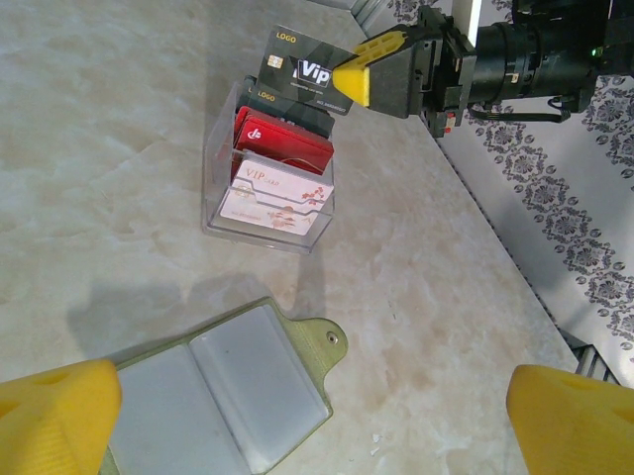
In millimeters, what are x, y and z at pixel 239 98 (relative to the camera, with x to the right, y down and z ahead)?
(-59, -118, 322)

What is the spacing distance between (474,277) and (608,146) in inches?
11.33

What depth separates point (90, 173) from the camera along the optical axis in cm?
28.3

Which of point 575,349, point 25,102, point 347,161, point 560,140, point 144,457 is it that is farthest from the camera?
point 575,349

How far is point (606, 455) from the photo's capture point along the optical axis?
6.5 cm

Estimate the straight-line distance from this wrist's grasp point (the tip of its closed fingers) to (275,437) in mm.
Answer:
196

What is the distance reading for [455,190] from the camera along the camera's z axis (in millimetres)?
615

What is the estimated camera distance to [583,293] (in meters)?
0.627

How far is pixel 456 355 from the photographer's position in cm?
42.5

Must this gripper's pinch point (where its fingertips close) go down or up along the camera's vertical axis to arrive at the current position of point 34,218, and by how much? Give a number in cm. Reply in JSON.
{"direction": "up", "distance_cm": 4.9}

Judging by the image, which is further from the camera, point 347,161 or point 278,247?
point 347,161

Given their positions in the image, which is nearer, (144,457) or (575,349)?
(144,457)

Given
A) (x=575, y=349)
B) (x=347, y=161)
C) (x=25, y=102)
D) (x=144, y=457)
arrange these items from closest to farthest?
(x=144, y=457), (x=25, y=102), (x=347, y=161), (x=575, y=349)

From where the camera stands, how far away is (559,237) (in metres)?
0.632

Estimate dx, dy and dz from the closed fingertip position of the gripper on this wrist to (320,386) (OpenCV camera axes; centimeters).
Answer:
(0.7, 8.0, 21.1)

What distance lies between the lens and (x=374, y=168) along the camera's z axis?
50.8 cm

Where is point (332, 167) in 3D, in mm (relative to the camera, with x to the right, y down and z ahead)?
(20, -67, 359)

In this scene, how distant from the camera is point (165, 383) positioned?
0.239 m

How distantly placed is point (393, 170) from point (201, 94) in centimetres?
27.1

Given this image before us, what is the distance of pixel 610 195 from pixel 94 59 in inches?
26.92

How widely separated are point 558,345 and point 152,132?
60.8 cm

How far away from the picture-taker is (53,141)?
0.278m

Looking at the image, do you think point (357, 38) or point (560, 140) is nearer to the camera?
point (560, 140)

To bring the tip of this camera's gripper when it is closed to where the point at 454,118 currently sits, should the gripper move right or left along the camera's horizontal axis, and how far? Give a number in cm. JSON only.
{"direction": "right", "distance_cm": 11.0}

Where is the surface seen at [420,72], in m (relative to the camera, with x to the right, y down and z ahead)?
(0.086, -0.131, 0.303)

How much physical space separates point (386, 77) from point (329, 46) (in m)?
0.053

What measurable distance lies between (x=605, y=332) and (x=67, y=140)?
766mm
